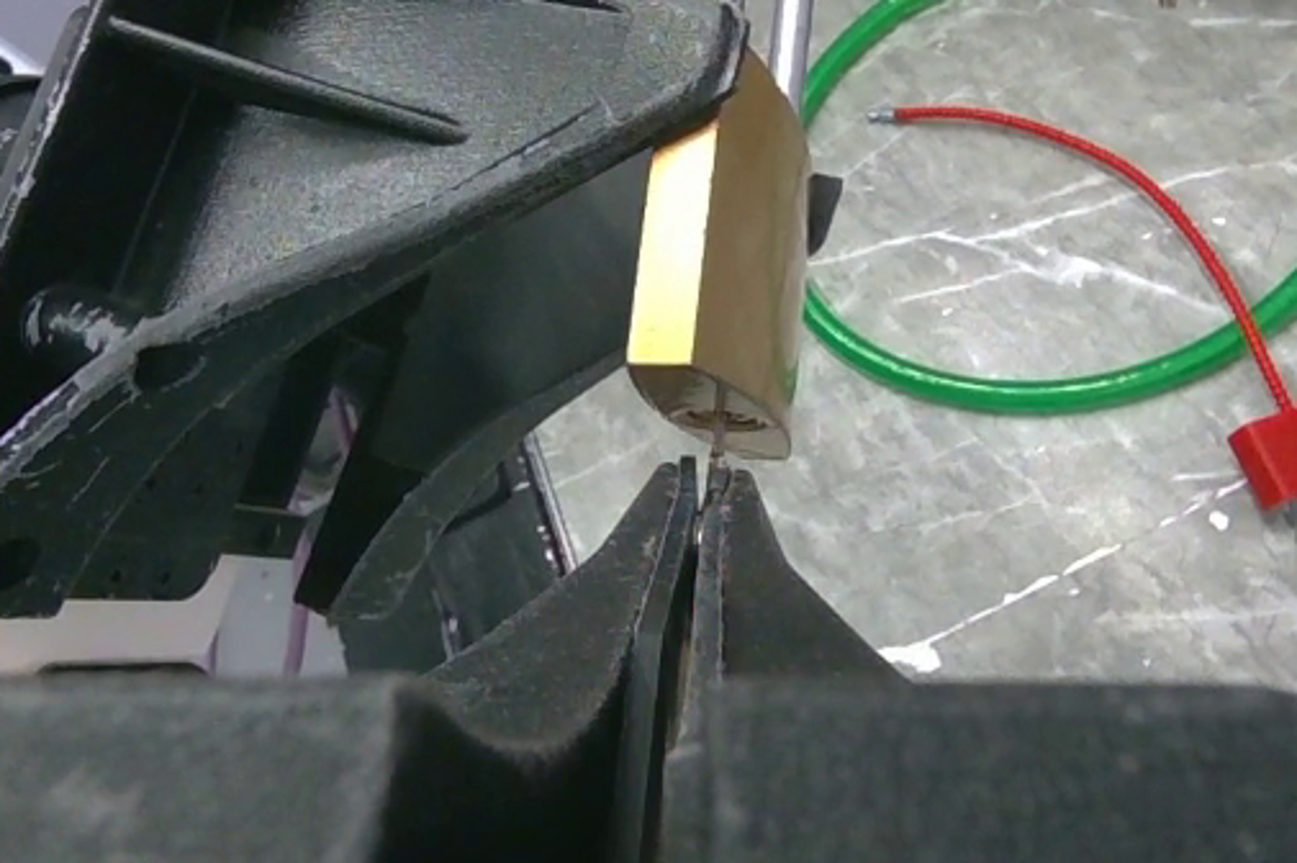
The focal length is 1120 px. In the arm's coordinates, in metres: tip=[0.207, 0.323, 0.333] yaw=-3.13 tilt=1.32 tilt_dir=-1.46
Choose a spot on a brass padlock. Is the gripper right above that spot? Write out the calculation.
Brass padlock: at (722, 252)
Spot straight below the gripper: (1047, 734)
Offset right in the picture ≈ 0.012 m, ignoring height (the point only appears left of the landing spot because of the viewpoint)
Offset up in the picture ≈ 0.022 m
Picture right, in the arm's axes = (cos(yaw), sin(yaw)) = (cos(-3.13), sin(-3.13)) = (-1.000, -0.012)
Picture up, in the arm's axes = (-sin(yaw), cos(yaw)) = (0.012, -1.000)
Move = offset right × picture right + offset up × picture up = 0.012 × (-1.000, -0.012) + 0.022 × (0.012, -1.000) = (-0.012, -0.022) m
Goal = tip + move = (0.207, 0.323) + (-0.012, -0.022) = (0.195, 0.301) m
Distance to move = √((-0.012)² + (-0.022)²) = 0.025 m
Lined up (within 0.02 m)? 0.025 ≥ 0.02, so no
